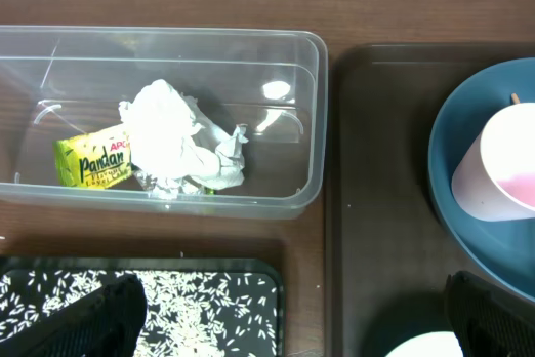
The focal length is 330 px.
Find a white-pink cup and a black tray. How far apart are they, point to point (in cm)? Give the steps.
White-pink cup: at (532, 170), depth: about 25.3 cm
Black tray: at (394, 253), depth: about 28.1 cm
Difference across the image: about 12.1 cm
Depth difference = 28.1 - 25.3 = 2.8 cm
Distance = sqrt(difference across the image^2 + depth difference^2) = sqrt(12.1^2 + 2.8^2) = 12.4 cm
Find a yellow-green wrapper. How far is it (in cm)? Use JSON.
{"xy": [92, 155], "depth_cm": 30.9}
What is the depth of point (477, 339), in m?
0.077
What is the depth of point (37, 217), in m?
0.312
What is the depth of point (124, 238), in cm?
30.1
